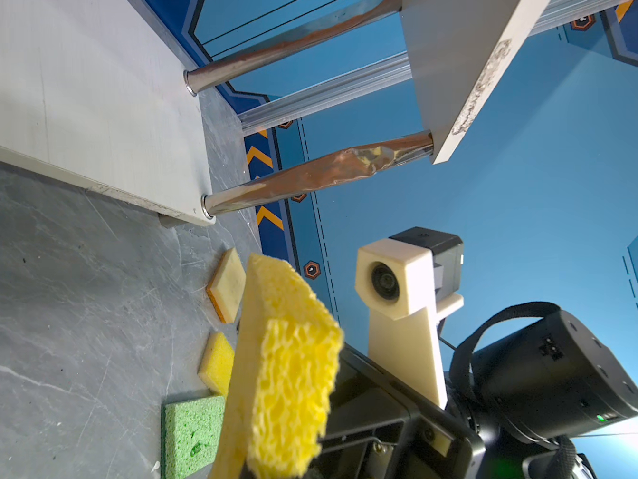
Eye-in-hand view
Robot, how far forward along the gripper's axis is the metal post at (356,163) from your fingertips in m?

0.300

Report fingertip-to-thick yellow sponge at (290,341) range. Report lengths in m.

0.042

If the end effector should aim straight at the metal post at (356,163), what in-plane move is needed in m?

0.097 to the right, then 0.021 up

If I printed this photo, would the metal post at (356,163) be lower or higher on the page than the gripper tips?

higher

